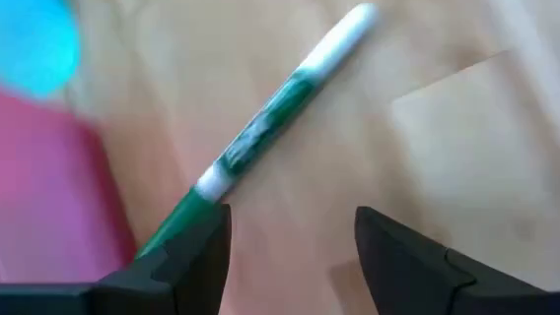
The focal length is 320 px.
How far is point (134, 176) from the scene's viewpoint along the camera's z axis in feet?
0.456

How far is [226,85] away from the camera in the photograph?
130 mm

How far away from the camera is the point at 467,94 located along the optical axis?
0.355ft

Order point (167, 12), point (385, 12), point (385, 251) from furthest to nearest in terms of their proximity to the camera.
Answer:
point (167, 12), point (385, 12), point (385, 251)

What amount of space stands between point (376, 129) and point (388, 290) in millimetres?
55

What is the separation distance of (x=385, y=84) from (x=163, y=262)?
0.304 feet

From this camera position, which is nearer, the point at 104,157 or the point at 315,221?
the point at 315,221

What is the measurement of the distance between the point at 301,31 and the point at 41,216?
113mm

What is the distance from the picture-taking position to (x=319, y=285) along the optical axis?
11.7 centimetres

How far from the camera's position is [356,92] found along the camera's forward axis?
0.384ft

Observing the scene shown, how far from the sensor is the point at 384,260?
87 millimetres

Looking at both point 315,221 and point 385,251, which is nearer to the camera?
point 385,251

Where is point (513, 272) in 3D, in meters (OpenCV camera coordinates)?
(0.074, 0.037, 0.102)

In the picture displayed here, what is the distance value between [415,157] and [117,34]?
5.42 inches

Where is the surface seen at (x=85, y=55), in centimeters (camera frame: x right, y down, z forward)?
(-9.2, -4.8, 14.9)

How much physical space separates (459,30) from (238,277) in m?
0.120

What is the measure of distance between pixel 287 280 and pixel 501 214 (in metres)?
0.076

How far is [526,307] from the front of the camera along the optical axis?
0.046 meters

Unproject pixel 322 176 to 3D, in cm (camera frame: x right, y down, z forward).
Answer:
(1.6, 0.7, 11.9)

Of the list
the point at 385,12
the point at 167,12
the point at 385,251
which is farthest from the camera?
the point at 167,12

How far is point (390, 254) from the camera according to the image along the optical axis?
0.083 m

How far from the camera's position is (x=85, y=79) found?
0.148 meters

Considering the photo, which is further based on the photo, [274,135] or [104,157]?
[104,157]
